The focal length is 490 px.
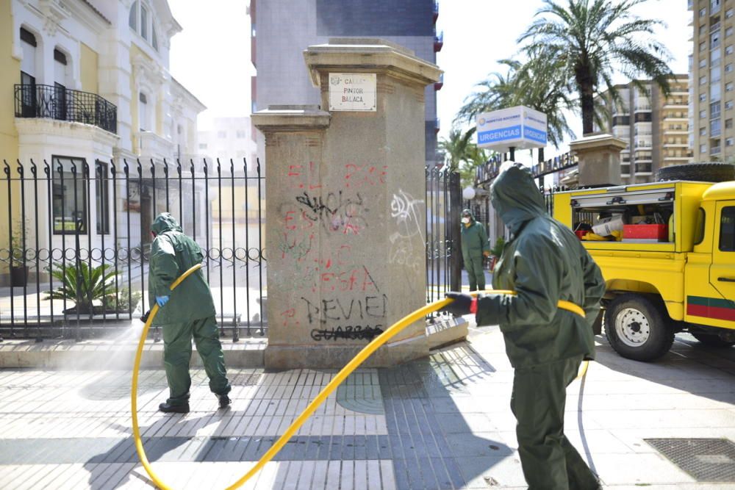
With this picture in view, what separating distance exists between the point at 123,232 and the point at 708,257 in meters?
18.6

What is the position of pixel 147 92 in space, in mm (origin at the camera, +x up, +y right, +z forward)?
(7465, -10748, 24047)

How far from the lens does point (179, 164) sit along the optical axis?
6.09 m

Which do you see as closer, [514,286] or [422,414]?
[514,286]

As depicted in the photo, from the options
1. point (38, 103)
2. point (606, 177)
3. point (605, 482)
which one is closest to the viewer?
point (605, 482)

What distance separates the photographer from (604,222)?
7.40m

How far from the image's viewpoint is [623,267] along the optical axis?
646 cm

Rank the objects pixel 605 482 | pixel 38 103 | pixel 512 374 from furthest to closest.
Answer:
pixel 38 103 > pixel 512 374 > pixel 605 482

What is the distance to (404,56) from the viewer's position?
607 cm

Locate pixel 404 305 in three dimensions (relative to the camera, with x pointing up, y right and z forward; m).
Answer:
(-0.77, 0.47, 6.25)

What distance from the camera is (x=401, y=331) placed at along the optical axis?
6.12 meters

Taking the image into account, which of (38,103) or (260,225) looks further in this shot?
(38,103)

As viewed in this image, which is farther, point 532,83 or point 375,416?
point 532,83

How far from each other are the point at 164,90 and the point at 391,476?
2695 centimetres

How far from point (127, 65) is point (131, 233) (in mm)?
7964

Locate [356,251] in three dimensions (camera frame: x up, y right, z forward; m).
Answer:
(-0.08, -0.14, 6.04)

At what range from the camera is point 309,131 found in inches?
236

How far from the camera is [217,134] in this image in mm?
67000

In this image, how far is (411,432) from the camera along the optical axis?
4238 millimetres

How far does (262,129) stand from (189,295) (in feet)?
7.51

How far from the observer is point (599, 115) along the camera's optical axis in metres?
21.2

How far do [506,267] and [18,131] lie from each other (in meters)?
17.8

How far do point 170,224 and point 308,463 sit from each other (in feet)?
9.05
